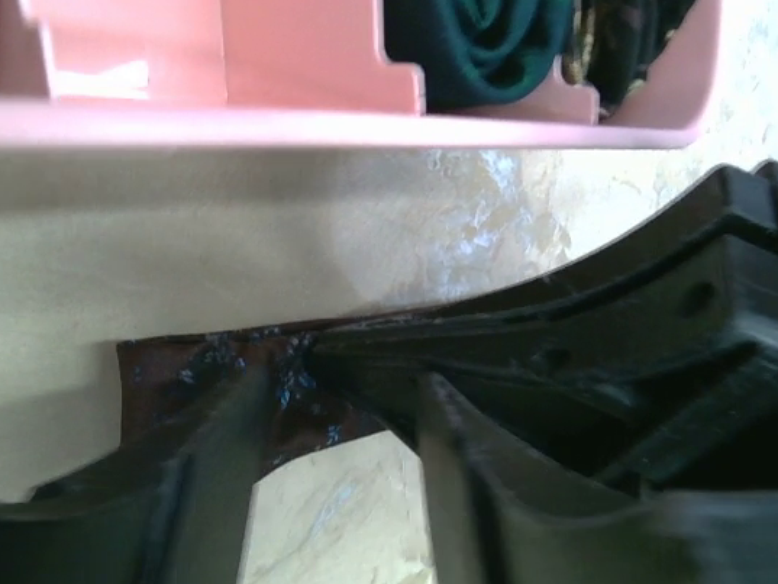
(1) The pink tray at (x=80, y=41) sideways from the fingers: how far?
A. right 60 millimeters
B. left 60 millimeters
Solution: B
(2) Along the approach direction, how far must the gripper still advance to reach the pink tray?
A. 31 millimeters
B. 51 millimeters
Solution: B
